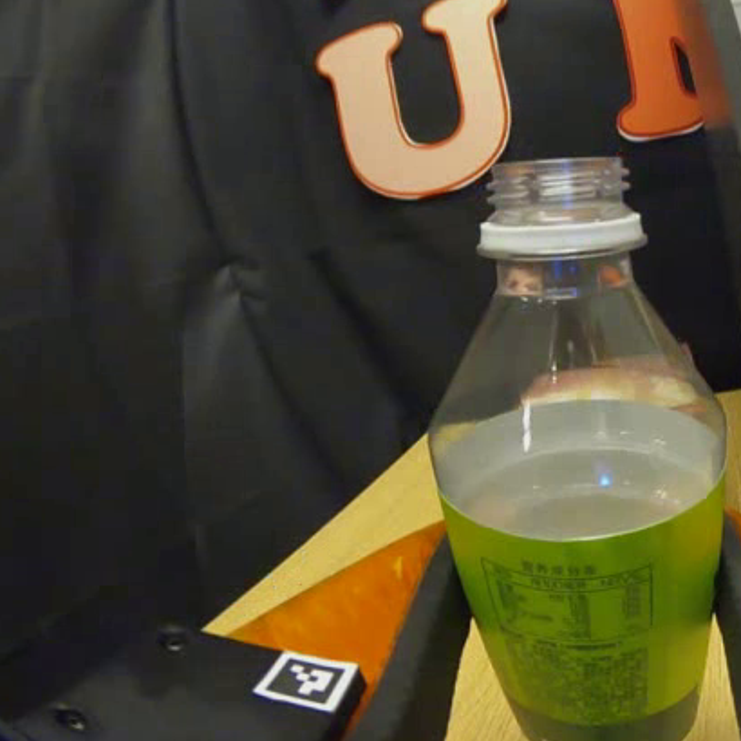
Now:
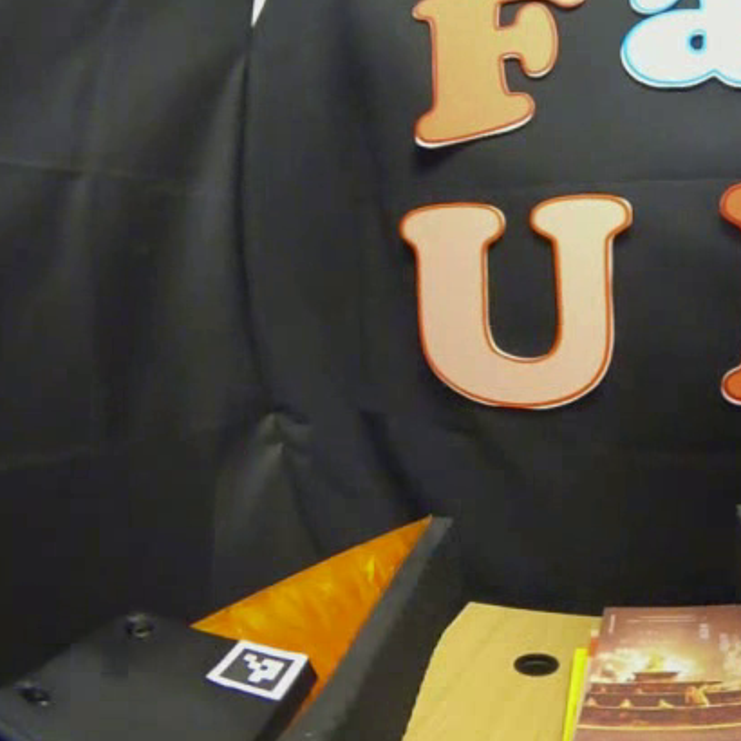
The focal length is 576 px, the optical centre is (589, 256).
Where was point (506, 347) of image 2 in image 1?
[419, 138]
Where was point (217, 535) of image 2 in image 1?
[187, 394]
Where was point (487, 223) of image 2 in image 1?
[386, 37]
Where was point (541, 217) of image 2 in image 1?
[430, 18]
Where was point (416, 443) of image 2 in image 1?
[361, 269]
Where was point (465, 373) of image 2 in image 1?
[388, 173]
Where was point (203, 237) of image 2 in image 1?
[149, 117]
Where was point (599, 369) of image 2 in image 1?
[502, 134]
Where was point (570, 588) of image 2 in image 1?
hidden
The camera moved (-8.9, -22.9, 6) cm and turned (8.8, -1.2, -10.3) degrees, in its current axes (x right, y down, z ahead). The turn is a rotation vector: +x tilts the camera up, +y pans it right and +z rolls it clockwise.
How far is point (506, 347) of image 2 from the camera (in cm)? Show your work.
In image 1: (419, 138)
Lens distortion: too large to triangulate
Estimated depth ≈ 75.3 cm
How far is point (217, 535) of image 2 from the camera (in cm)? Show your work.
In image 1: (187, 394)
Lens distortion: too large to triangulate
Estimated depth ≈ 59.2 cm
